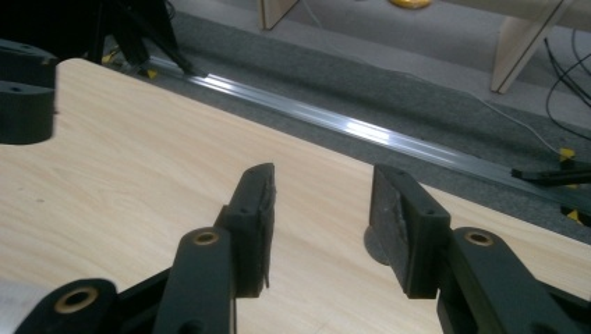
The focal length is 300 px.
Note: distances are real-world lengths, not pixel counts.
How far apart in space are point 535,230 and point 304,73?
1.243 metres

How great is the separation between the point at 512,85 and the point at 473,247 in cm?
166.8

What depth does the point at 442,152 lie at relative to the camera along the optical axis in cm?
114.5

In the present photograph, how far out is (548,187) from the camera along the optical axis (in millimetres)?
1052

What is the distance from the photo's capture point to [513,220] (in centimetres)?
32.0

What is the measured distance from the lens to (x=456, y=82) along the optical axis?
1387 mm

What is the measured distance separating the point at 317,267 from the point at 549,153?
1.296 metres

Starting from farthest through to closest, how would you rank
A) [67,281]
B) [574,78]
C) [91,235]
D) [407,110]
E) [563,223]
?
[574,78]
[407,110]
[563,223]
[91,235]
[67,281]

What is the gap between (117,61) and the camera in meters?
1.494

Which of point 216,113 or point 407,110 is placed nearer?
point 216,113

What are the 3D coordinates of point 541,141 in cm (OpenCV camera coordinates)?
(97.6, -10.2, 118.9)

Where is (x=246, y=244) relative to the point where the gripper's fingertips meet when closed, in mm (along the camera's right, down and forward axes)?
(-20, 11, -45)

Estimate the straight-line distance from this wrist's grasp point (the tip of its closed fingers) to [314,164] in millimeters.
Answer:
250

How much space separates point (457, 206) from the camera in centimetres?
33.0

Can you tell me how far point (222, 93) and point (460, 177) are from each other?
3.326 ft

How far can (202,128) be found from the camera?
0.397 meters

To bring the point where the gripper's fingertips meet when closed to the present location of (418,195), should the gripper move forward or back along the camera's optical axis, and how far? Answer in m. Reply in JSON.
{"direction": "back", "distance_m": 0.032}

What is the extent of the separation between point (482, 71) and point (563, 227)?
792mm

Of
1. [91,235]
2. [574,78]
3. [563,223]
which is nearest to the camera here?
[91,235]

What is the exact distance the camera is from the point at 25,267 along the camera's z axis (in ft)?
0.961

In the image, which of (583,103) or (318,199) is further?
(583,103)

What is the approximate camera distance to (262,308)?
27.3cm

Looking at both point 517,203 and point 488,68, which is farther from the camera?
point 488,68

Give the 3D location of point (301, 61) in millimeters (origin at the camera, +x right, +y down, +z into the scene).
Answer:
(33, -513, 1477)

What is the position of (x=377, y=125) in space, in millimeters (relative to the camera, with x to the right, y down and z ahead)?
(335, -167, 1236)

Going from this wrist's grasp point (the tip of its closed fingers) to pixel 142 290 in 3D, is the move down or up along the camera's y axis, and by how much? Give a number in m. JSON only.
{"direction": "down", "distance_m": 0.017}

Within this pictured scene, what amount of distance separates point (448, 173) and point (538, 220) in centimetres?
31.3
